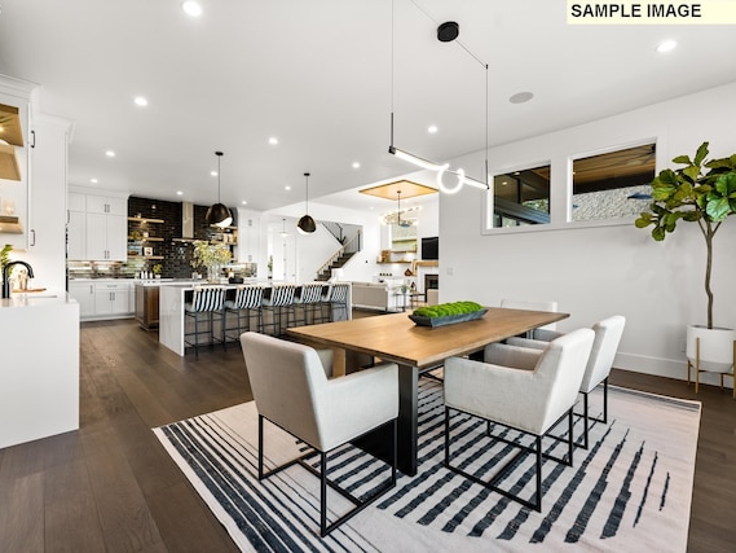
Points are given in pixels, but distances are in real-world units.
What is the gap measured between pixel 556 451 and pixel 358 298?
7.34 m

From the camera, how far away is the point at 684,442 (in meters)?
2.30

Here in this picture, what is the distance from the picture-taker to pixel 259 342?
158 centimetres

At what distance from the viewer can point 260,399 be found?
173 centimetres

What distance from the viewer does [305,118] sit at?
3.97 m

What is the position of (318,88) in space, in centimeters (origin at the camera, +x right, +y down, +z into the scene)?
(-48, -179, 331)

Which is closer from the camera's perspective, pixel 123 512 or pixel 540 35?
pixel 123 512

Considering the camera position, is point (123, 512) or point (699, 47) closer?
point (123, 512)

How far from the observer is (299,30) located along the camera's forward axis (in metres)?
2.49

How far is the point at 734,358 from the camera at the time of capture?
316cm

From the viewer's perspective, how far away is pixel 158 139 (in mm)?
4447

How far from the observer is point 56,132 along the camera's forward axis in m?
3.72

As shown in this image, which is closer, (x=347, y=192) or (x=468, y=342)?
(x=468, y=342)

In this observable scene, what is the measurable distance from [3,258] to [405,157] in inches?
140

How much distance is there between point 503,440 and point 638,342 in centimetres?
264

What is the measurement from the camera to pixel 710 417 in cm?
271

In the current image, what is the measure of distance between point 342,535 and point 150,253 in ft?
28.0

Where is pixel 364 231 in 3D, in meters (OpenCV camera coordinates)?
(-0.17, -1.63, 12.54)

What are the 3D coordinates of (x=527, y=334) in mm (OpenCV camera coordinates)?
(1390, 510, 3111)

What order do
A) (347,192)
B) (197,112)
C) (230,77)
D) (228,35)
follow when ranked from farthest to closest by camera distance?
(347,192) > (197,112) > (230,77) > (228,35)

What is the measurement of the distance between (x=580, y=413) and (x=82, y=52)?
15.6ft

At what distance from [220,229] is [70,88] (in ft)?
20.0

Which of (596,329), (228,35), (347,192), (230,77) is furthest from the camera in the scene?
(347,192)
